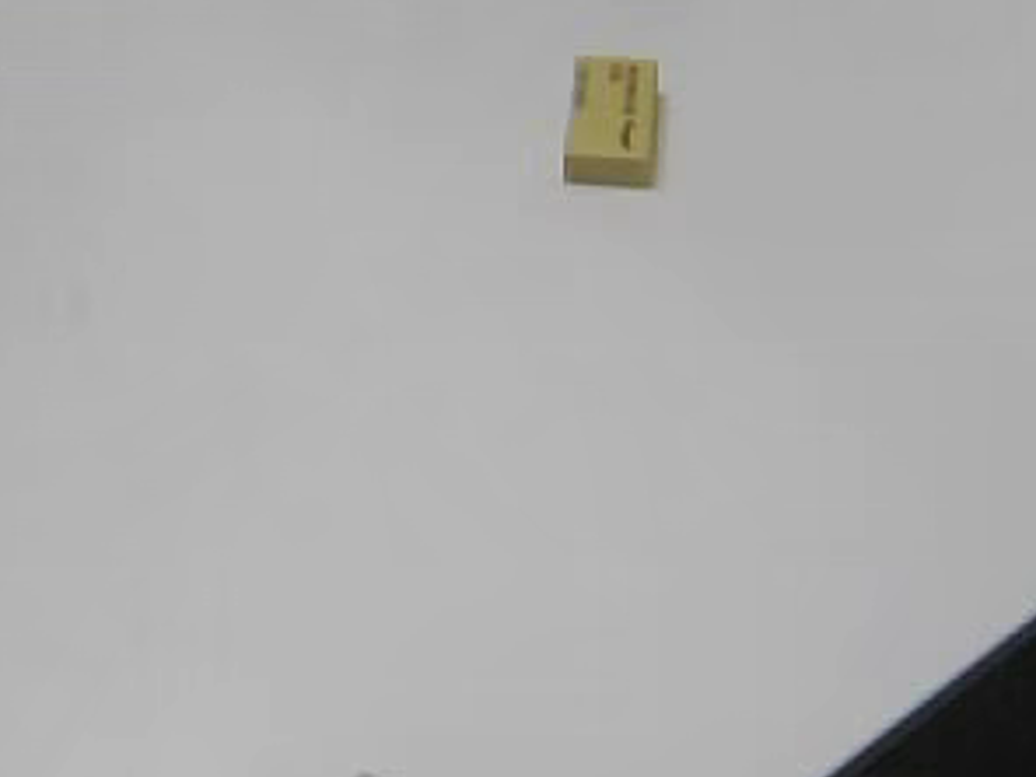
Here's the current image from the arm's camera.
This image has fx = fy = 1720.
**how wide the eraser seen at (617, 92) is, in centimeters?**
Approximately 2.1 centimeters.

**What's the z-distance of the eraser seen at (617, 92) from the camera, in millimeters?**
Approximately 421 millimeters.

